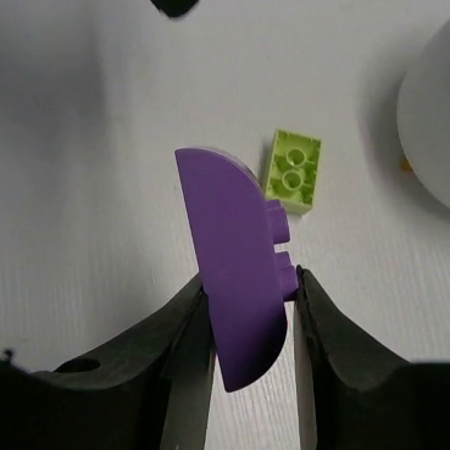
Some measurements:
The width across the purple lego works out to 2.3 cm.
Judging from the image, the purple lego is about 5.6 cm long.
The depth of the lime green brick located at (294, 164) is 31.9 cm.
